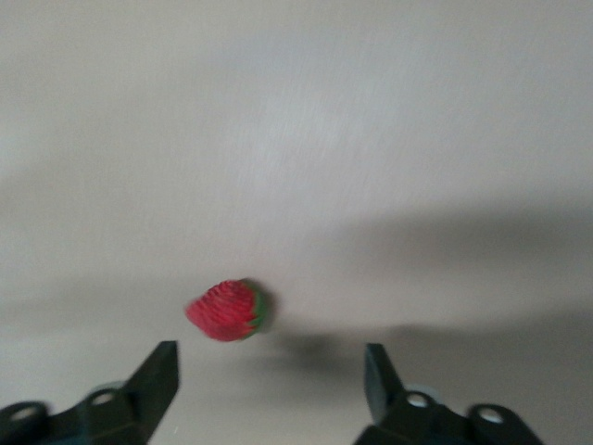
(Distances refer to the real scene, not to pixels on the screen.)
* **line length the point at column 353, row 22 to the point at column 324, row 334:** 15.9 cm
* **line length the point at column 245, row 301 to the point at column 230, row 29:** 14.7 cm
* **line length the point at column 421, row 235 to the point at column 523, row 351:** 7.1 cm
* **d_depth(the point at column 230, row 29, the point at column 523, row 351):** 2.6 cm
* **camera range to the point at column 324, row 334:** 19.4 cm
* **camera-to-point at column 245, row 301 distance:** 19.5 cm
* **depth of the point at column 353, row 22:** 17.2 cm
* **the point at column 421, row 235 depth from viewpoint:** 17.4 cm
